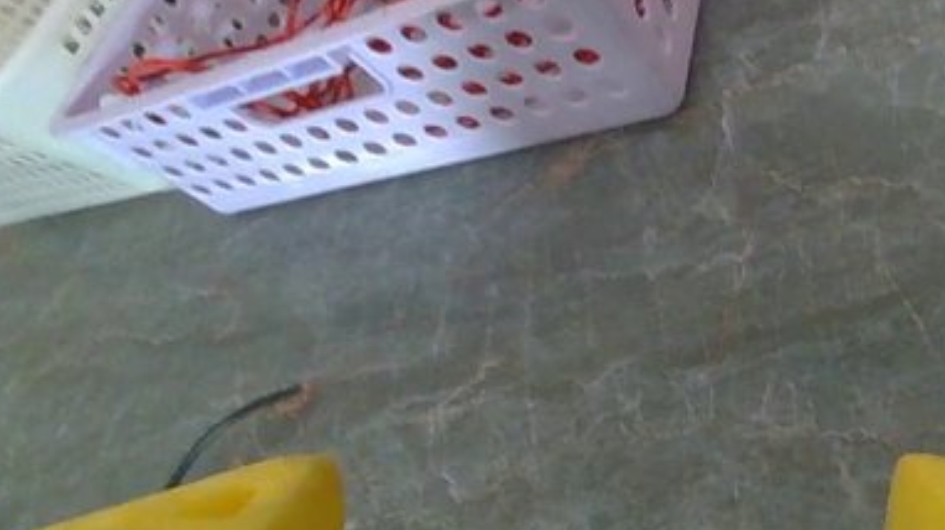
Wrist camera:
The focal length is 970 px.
Question: how much do we shift the wrist sideways to center the fingers on the white basket at (550, 45)
Answer: 1.9 cm left

Question: How far off is the white basket at (550, 45) from whoever took this picture?
Answer: 28.9 cm

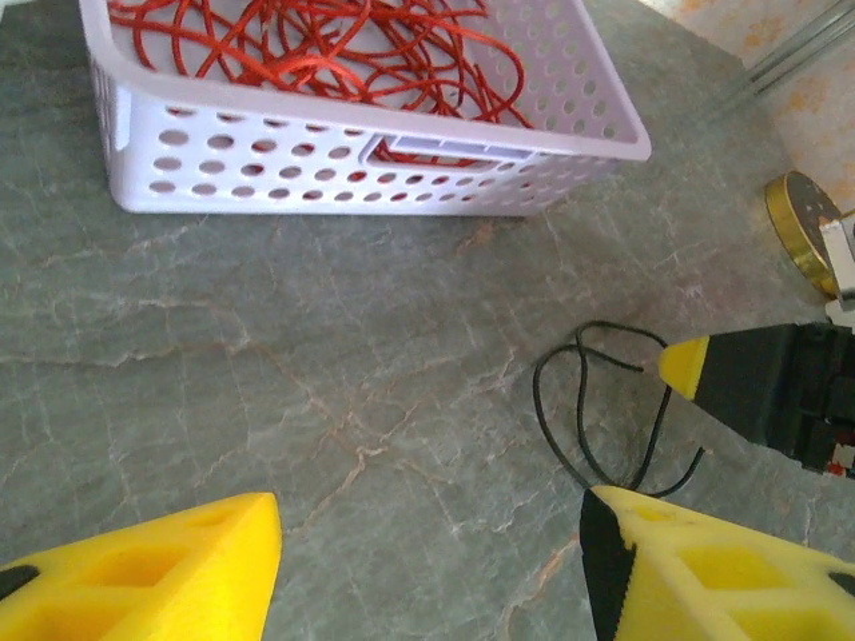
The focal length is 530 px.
Question: how much do we shift the wrist sideways to center the fingers on the white basket at (194, 146)
Answer: 7.7 cm left

Question: How far off is the white basket at (194, 146) from whoever took this picture?
Answer: 17.2 cm

